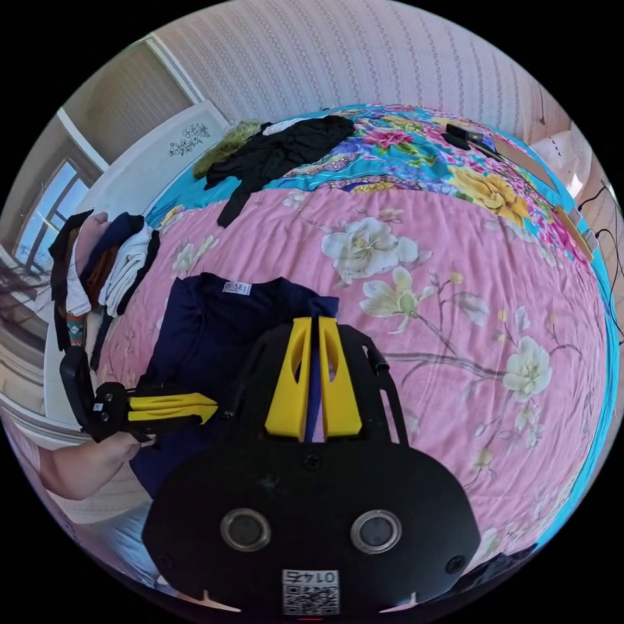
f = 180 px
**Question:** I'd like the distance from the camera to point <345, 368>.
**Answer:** Approximately 8.0 centimetres

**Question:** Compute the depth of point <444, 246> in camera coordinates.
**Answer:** Approximately 20.4 centimetres

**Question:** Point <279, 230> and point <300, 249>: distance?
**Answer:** Approximately 7.2 centimetres

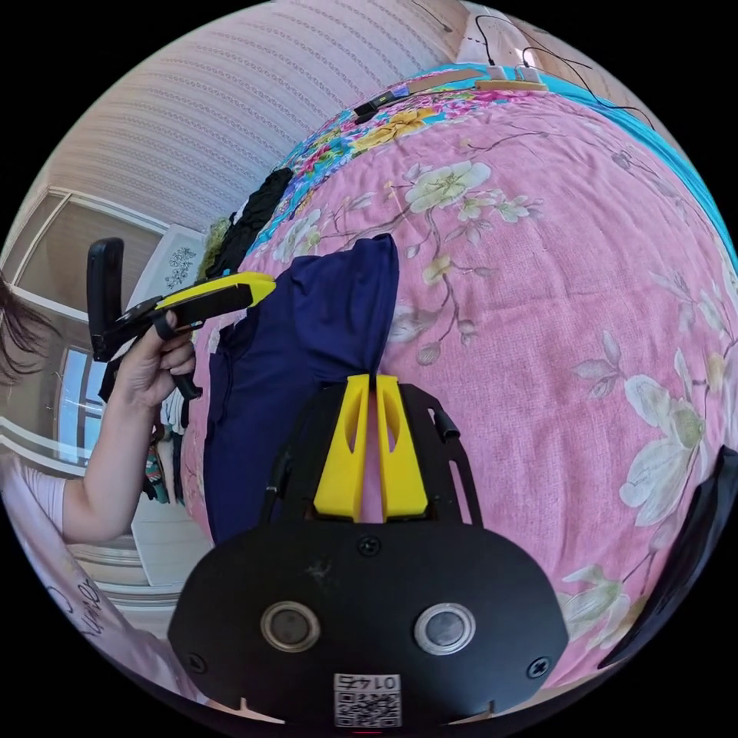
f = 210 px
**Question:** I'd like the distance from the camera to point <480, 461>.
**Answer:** Approximately 12.2 centimetres

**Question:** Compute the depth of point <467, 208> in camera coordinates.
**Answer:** Approximately 15.7 centimetres

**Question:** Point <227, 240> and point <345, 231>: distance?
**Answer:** Approximately 92.9 centimetres

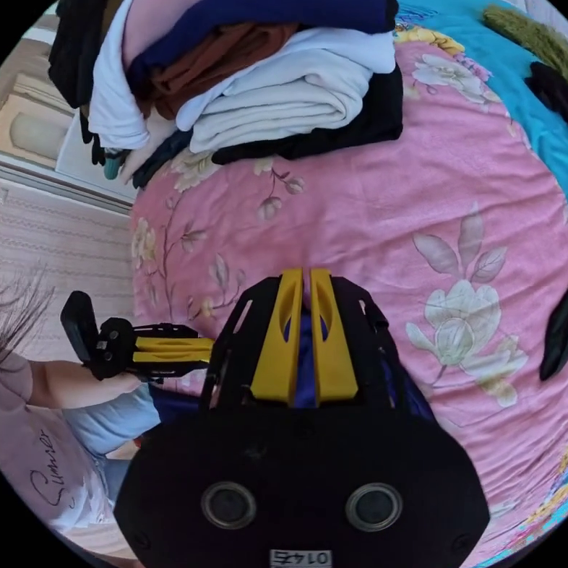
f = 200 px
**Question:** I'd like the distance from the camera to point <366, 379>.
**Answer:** Approximately 6.1 centimetres

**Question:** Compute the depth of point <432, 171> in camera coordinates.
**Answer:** Approximately 16.0 centimetres

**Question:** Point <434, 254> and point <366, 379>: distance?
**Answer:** Approximately 17.1 centimetres

